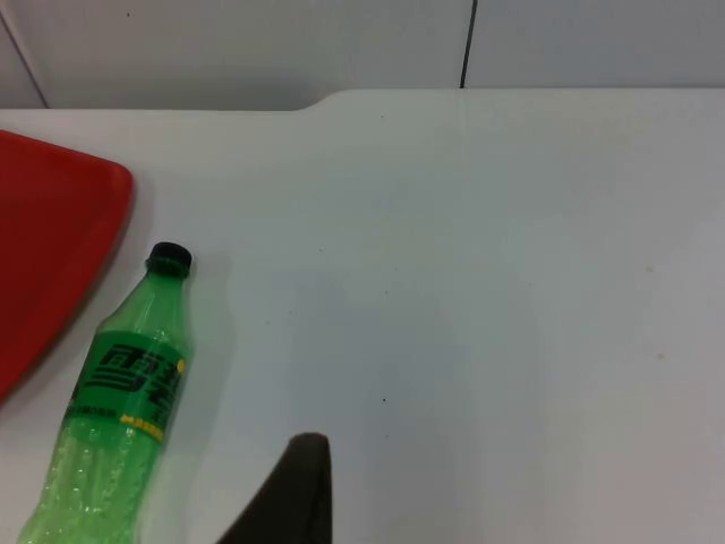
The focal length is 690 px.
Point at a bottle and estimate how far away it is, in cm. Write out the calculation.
Pixel: (114, 427)
Edges: (76, 386), (167, 420)
Span in pixels = √((167 − 76)² + (420 − 386)²) = 97 px
True span ≈ 5.9 cm
Depth = focal length × true span ÷ span in pixels = 690 × 5.9 ÷ 97 = 42.0 cm
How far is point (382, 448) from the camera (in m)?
0.465
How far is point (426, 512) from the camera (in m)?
0.443
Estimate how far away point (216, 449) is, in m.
0.467
